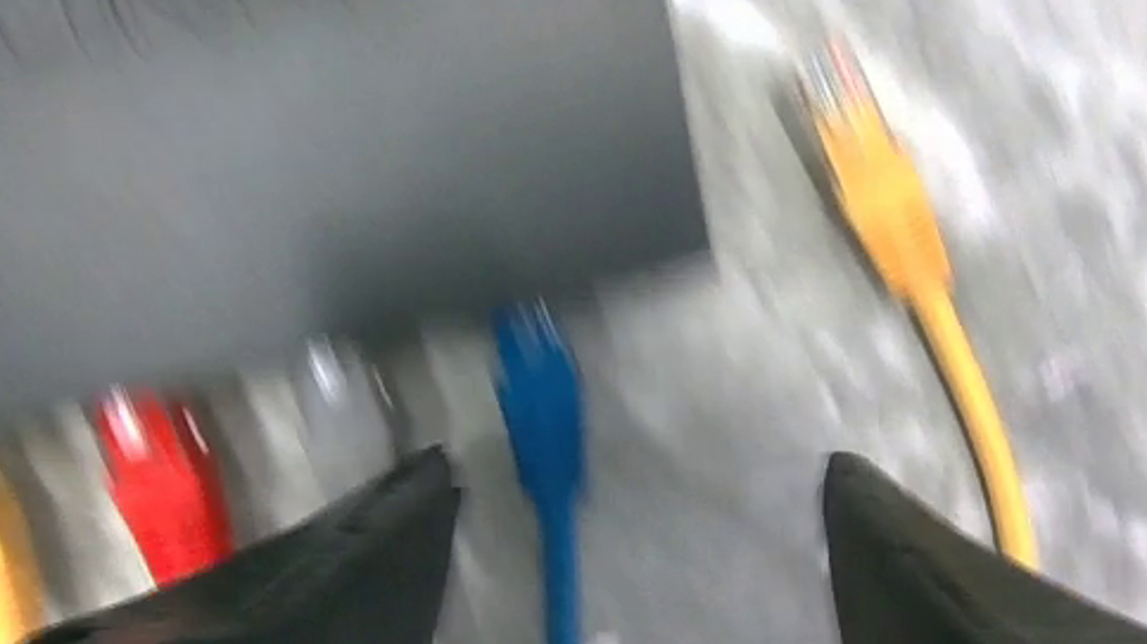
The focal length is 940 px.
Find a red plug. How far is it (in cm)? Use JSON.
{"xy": [162, 476], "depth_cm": 13.6}
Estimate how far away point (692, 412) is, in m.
0.165
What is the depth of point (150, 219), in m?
0.119
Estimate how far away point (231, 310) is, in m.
0.123
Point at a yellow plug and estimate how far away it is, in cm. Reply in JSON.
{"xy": [875, 179], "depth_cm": 14.9}
